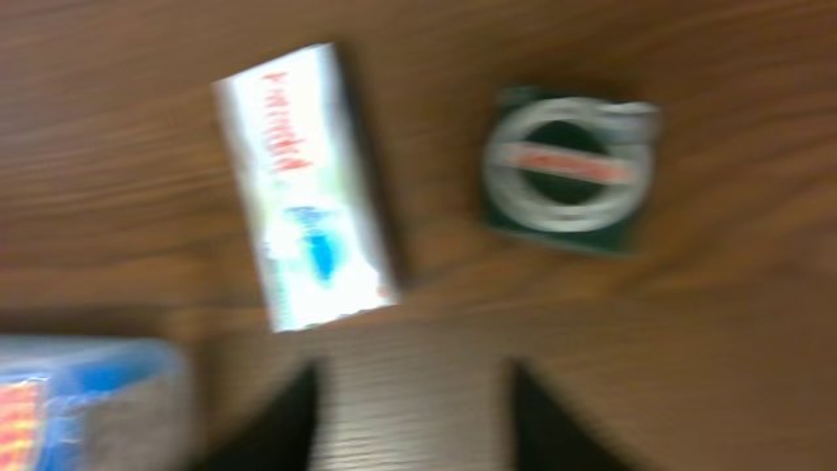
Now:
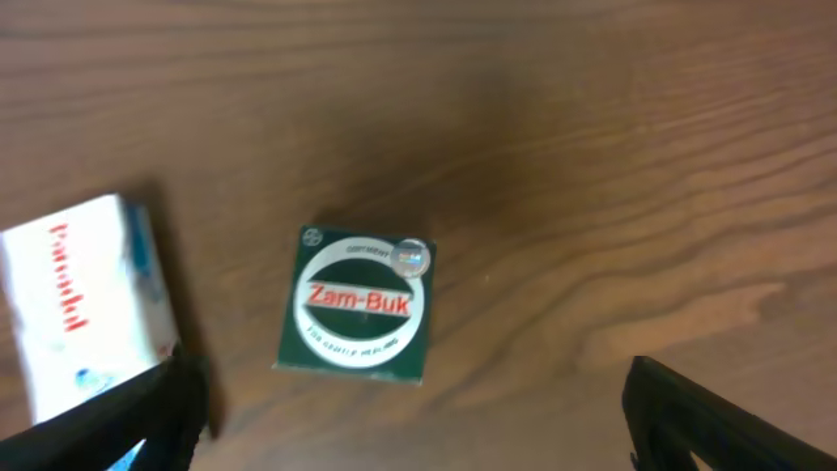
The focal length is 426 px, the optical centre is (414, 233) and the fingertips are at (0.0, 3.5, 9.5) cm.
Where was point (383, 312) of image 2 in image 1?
[594, 179]
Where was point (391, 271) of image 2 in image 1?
[603, 136]
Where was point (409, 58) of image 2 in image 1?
out of view
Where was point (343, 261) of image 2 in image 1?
[551, 121]
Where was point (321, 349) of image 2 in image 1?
[524, 211]
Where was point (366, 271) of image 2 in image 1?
[575, 135]
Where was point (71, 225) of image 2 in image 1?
[289, 72]
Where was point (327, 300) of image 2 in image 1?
[530, 162]
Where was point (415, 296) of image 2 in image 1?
[631, 164]
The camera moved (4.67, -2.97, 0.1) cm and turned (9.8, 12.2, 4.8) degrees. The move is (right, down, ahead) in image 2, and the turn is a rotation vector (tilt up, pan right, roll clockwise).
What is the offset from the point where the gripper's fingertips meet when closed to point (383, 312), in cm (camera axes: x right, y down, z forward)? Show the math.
Same point in image 1: (594, 179)
Lens distortion: small
Without the rotation = (594, 179) rotated by (-9.8, -12.2, -4.8) degrees = (492, 243)
Shift in x = 492 - 383 = 109 px
Pixels from centre = 492 - 414 = 78 px
Depth = (focal length · move right - pixels from centre · move ahead) / shift = (426 · 4.67 - 78 · 0.1) / 109 = (1989.42 - 7.8) / 109 = 1981.62 / 109 = 18.2 cm
Right of the camera = (x - centre x) · depth / focal length = (383 - 414) · 18.2 / 426 = -1.3 cm
Down from the camera = (y - centre y) · depth / focal length = (312 - 233) · 18.2 / 426 = 3.4 cm
From the fingertips = (right, down, depth) - fingertips = (-1.3, 3.4, 18.2) - (0.0, 3.5, 9.5) = (-1.3, -0.1, 8.7) cm
Between the fingers? no
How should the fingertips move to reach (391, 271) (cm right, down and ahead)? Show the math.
Same point in image 1: (603, 136)
Lens distortion: small
Without the rotation = (603, 136) rotated by (-9.8, -12.2, -4.8) degrees = (494, 204)
Shift in x = 494 - 391 = 103 px
Pixels from centre = 494 - 414 = 80 px
Depth = (focal length · move right - pixels from centre · move ahead) / shift = (426 · 4.67 - 80 · 0.1) / 103 = (1989.42 - 8) / 103 = 1981.42 / 103 = 19.2 cm
Right of the camera = (x - centre x) · depth / focal length = (391 - 414) · 19.2 / 426 = -1.0 cm
Down from the camera = (y - centre y) · depth / focal length = (271 - 233) · 19.2 / 426 = 1.7 cm
From the fingertips = (right, down, depth) - fingertips = (-1.0, 1.7, 19.2) - (0.0, 3.5, 9.5) = (-1.0, -1.8, 9.7) cm
Between the fingers? no
